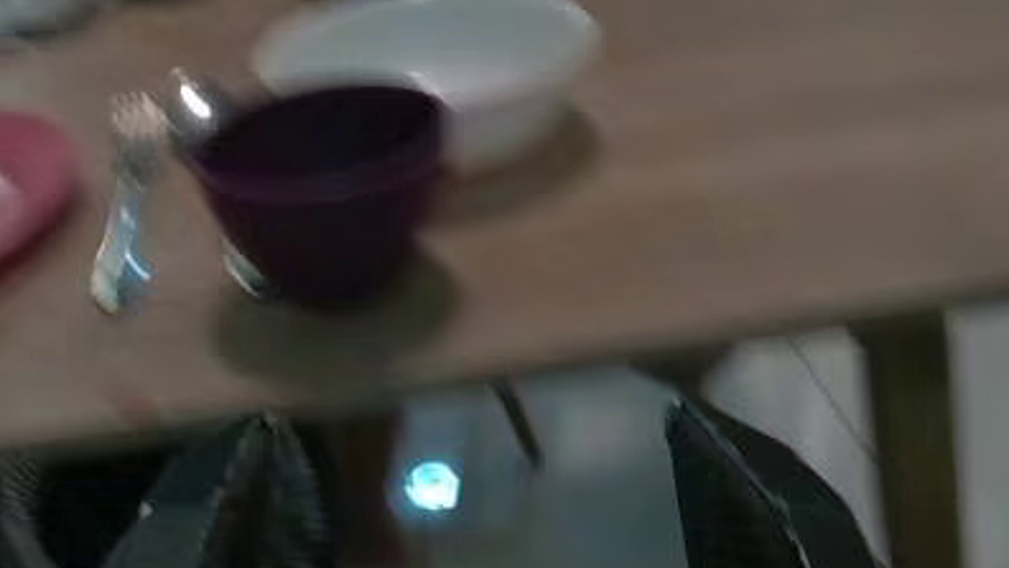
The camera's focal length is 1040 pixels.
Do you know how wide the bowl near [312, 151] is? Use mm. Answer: 78
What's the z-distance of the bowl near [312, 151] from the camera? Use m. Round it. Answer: 0.42
